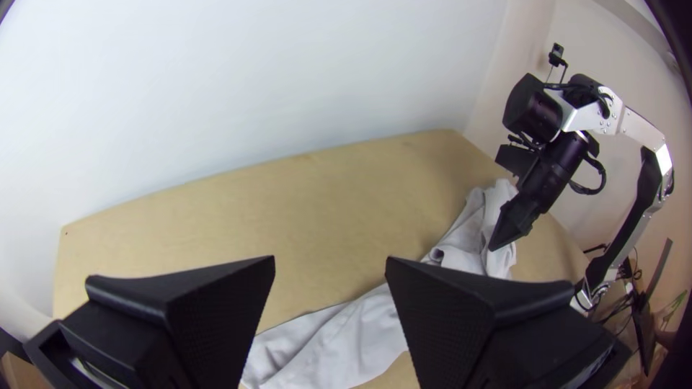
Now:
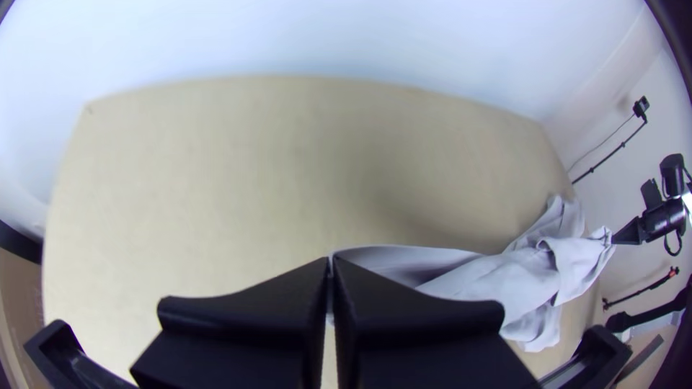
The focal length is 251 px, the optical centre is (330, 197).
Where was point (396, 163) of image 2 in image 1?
[282, 227]
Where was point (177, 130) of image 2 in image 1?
[128, 243]
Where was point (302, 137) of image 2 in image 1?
[208, 230]
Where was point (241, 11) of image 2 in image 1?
[147, 146]
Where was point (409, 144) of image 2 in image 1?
[293, 208]
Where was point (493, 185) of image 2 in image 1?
[387, 212]
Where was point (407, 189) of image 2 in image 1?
[293, 245]
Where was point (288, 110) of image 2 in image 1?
[197, 212]
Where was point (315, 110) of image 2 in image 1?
[216, 206]
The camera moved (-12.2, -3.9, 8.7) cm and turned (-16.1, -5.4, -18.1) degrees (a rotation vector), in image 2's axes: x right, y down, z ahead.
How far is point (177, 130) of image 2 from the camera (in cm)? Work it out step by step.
Same point in image 1: (128, 243)
Lens distortion: too large to triangulate
Depth ≈ 25.8 cm
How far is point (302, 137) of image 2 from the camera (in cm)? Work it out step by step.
Same point in image 1: (208, 230)
Lens distortion: too large to triangulate
Depth ≈ 29.7 cm
